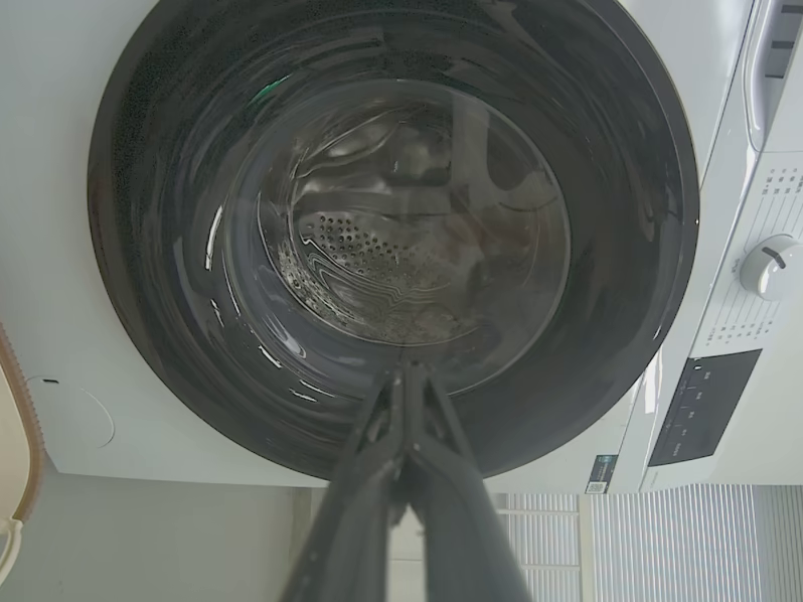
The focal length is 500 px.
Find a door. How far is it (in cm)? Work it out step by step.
Location: (178, 303)
Opposite edges: (92, 239), (696, 239)
Size in pixels = 696 - 92 = 604 px
Actual size: about 49.5 cm
Distance = focal length * actual size / size in pixels = 500 * 49.5 / 604 = 41.0 cm
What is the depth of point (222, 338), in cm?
46.9
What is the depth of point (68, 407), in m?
0.57
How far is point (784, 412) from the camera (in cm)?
57.6
